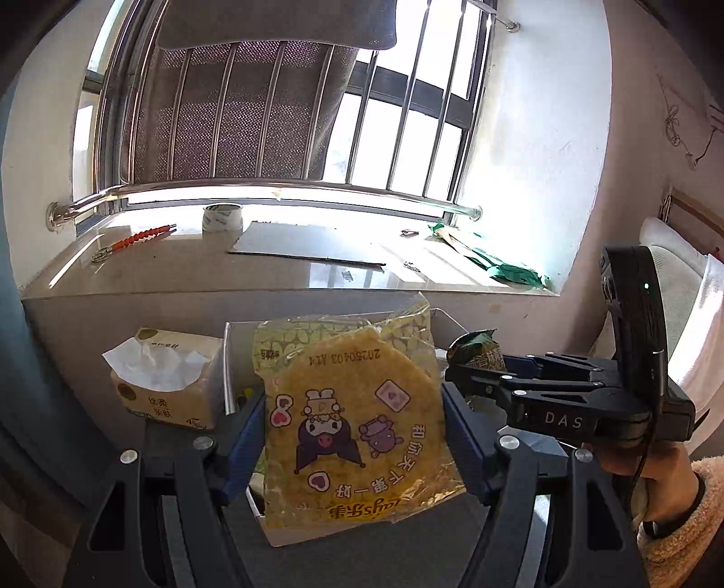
Does the photo show a yellow chip packet? -> Yes
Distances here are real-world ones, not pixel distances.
What distance separates the spot at pixel column 297, row 263 from the spot at pixel column 144, row 206? Roughly is fine. -> ~0.65 m
Give an estimate of the distance between the spot at pixel column 315, row 276 and the spot at pixel column 221, row 144. Roughly is fine. -> ~0.50 m
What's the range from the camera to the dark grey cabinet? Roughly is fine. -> Not in view
depth from camera for the tissue box
Roughly is fine. -> ~0.23 m
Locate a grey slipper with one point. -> Not in the image
